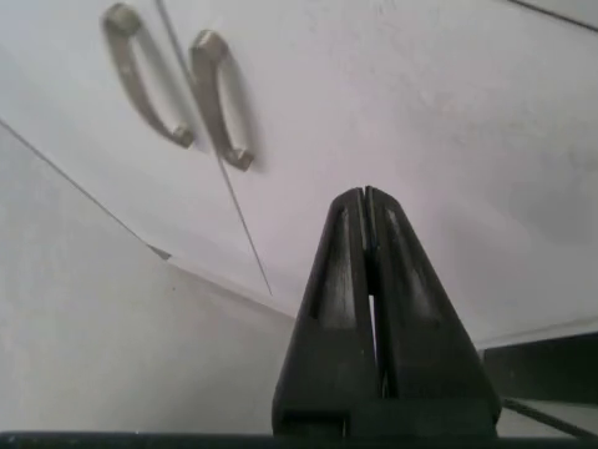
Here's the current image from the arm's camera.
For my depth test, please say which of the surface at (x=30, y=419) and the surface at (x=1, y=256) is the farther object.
surface at (x=1, y=256)
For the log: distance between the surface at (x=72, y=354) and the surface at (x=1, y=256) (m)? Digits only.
0.311
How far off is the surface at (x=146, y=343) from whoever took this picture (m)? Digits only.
0.903
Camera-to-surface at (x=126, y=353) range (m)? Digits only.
0.897
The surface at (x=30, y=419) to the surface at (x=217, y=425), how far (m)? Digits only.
0.379
